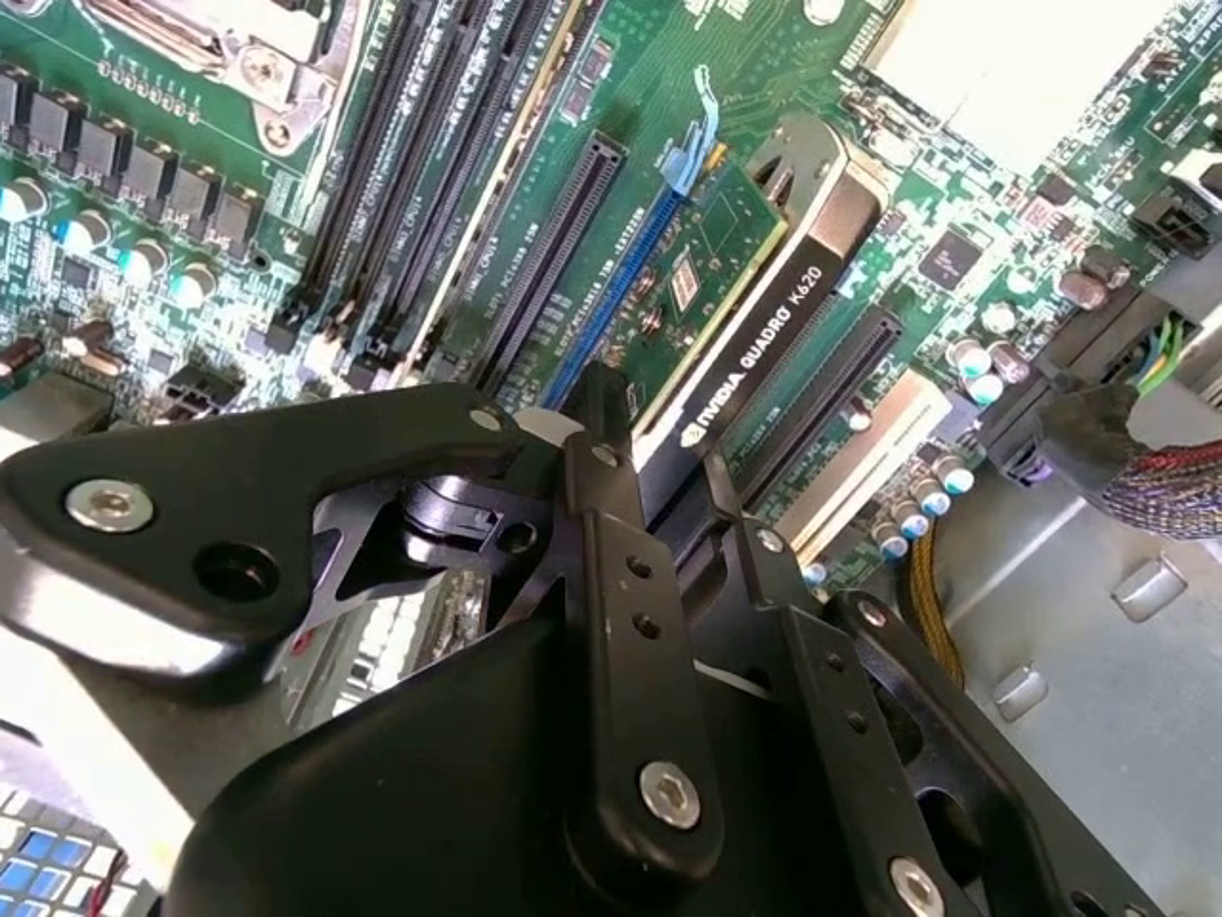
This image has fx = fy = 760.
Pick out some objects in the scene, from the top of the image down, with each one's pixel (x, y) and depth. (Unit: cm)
- black PCIe slot: [598, 167]; 17.1 cm
- cylindrical capacitor: [86, 232]; 17.7 cm
- cylindrical capacitor: [146, 260]; 18.0 cm
- cylindrical capacitor: [1100, 262]; 18.3 cm
- cylindrical capacitor: [195, 283]; 18.4 cm
- cylindrical capacitor: [1081, 289]; 18.1 cm
- cylindrical capacitor: [999, 319]; 19.2 cm
- cylindrical capacitor: [81, 341]; 19.3 cm
- black PCIe slot: [380, 346]; 18.6 cm
- black PCIe slot: [862, 352]; 19.0 cm
- cylindrical capacitor: [967, 356]; 19.1 cm
- cylindrical capacitor: [1009, 362]; 19.0 cm
- cylindrical capacitor: [986, 388]; 19.5 cm
- cylindrical capacitor: [858, 415]; 19.7 cm
- cylindrical capacitor: [953, 474]; 20.8 cm
- cylindrical capacitor: [934, 501]; 21.3 cm
- cylindrical capacitor: [907, 516]; 21.7 cm
- cylindrical capacitor: [888, 539]; 22.1 cm

